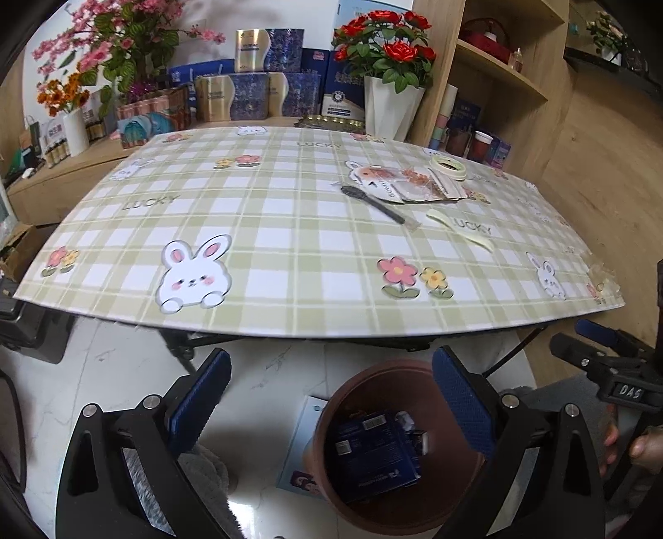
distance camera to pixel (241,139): 465 millimetres
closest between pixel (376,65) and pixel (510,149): Pixel (376,65)
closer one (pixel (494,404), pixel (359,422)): Pixel (494,404)
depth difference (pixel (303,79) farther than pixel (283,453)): 149 millimetres
